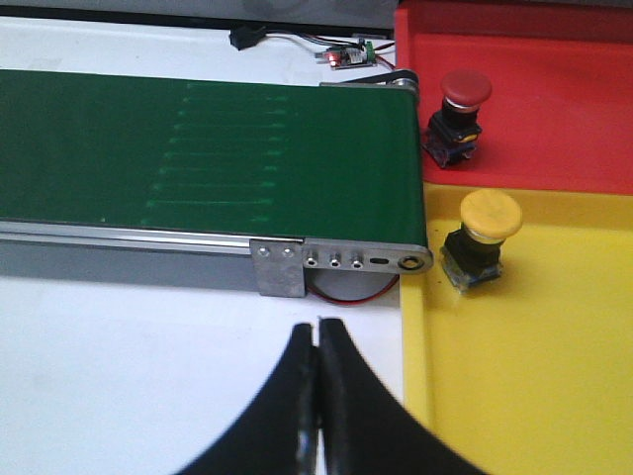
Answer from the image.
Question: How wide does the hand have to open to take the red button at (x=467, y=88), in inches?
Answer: 1.4

